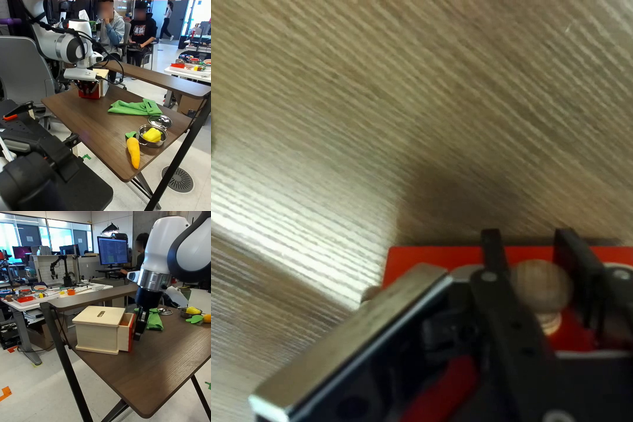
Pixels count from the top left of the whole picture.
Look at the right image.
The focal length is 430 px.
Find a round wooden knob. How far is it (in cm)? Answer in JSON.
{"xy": [541, 286], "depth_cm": 14.5}
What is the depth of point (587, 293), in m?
0.13
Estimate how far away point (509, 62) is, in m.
0.17
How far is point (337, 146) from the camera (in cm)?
18.3
